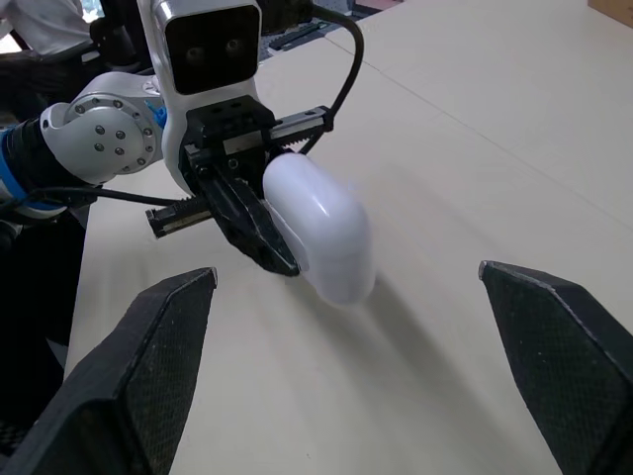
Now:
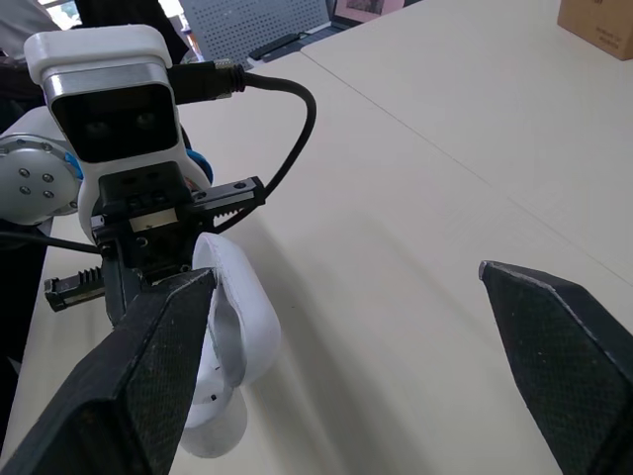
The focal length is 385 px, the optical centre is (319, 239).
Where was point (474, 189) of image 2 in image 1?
[504, 162]
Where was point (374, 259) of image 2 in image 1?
[407, 227]
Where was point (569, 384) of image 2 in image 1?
on the gripper
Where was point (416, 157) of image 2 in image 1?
[445, 134]
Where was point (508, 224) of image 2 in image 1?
[539, 193]
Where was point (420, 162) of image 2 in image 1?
[450, 138]
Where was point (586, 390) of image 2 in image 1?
on the gripper
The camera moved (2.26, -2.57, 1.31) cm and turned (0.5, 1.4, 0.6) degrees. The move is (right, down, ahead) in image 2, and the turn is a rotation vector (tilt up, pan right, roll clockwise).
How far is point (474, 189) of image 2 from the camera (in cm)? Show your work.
Same point in image 1: (504, 162)
Lens distortion: small
With the camera's turn undone = (504, 162) rotated by (-0.5, -1.4, -0.6) degrees = (491, 164)
Disparity in y = 164 − 189 = -25 px
Pixels from centre = 164 − 239 = -75 px
Depth = (focal length × move down − pixels from centre × move ahead) / disparity = (385 × (-2.57) − (-75) × 1.31) / (-25) = (-989.45 − (-98.25)) / (-25) = -891.2 / (-25) = 35.6 cm
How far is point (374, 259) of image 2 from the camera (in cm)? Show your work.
Same point in image 1: (407, 227)
Lens distortion: small
With the camera's turn undone = (407, 227) rotated by (-0.5, -1.4, -0.6) degrees = (397, 230)
Disparity in y = 230 − 259 = -29 px
Pixels from centre = 230 − 239 = -9 px
Depth = (focal length × move down − pixels from centre × move ahead) / disparity = (385 × (-2.57) − (-9) × 1.31) / (-29) = (-989.45 − (-11.79)) / (-29) = -977.66 / (-29) = 33.7 cm
